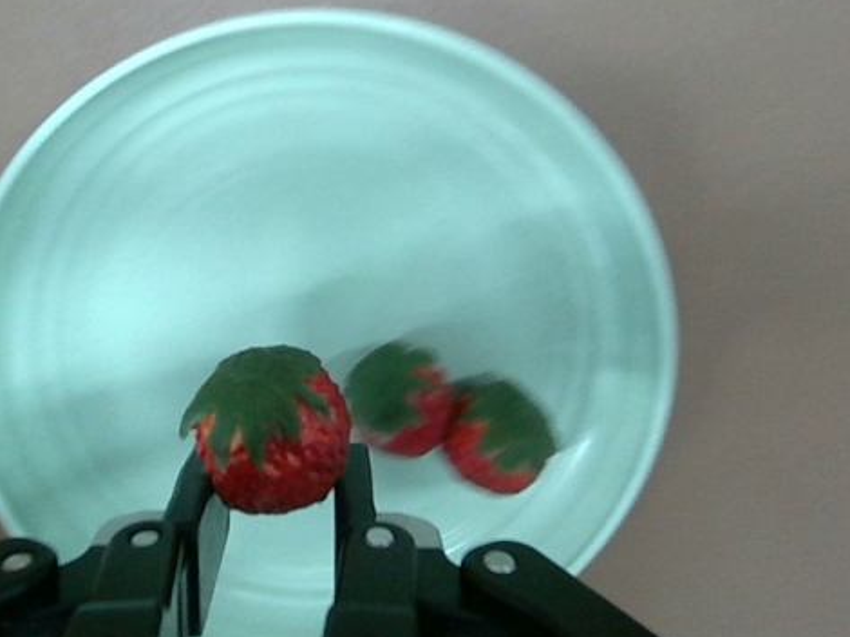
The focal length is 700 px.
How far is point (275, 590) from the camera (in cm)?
22.3
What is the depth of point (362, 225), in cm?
20.5
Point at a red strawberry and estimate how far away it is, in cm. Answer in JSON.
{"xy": [270, 415], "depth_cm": 13.7}
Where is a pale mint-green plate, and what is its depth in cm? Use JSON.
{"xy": [335, 183], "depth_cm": 20.2}
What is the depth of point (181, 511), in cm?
12.9
